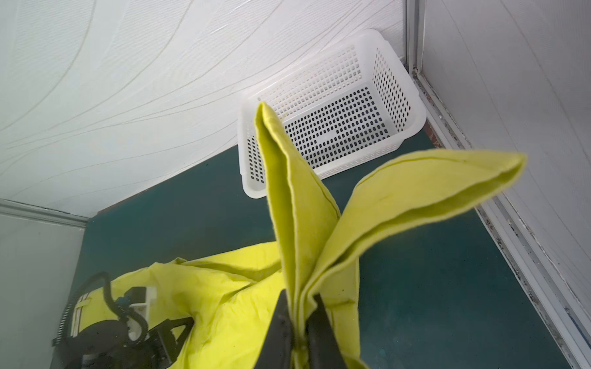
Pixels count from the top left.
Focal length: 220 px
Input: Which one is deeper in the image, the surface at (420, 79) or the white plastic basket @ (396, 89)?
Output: the surface at (420, 79)
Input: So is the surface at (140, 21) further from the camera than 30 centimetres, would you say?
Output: yes
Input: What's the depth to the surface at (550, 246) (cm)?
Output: 32.8 centimetres
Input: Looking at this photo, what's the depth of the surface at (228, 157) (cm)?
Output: 65.1 centimetres
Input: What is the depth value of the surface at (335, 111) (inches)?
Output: 21.3 inches
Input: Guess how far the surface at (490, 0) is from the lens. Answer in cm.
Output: 27.3 centimetres
